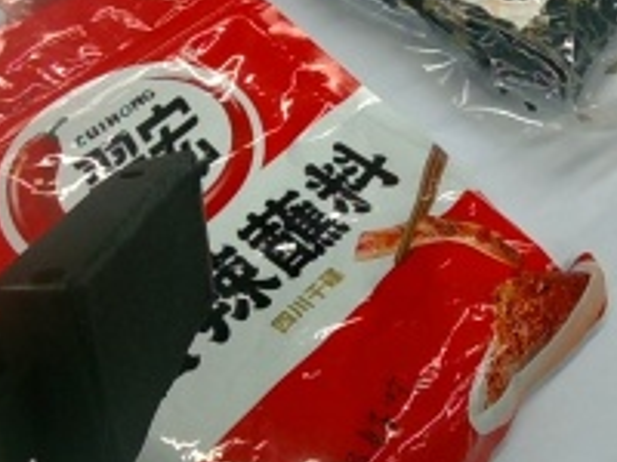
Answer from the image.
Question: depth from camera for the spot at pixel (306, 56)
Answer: approx. 24.6cm

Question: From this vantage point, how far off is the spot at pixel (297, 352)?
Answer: approx. 18.3cm

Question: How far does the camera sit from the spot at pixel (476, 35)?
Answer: approx. 24.1cm

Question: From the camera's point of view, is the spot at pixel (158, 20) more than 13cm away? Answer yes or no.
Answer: yes

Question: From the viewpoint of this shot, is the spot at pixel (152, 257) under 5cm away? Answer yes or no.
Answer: no

